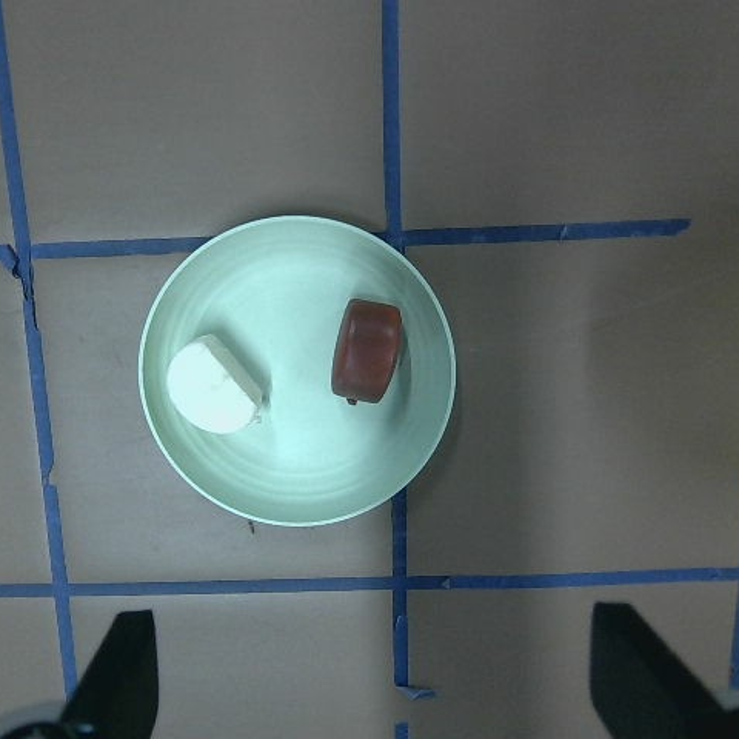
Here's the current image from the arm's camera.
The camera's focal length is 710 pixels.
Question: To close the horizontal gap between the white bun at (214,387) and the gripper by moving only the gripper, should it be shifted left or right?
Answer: left

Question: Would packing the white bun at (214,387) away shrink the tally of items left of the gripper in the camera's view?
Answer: yes

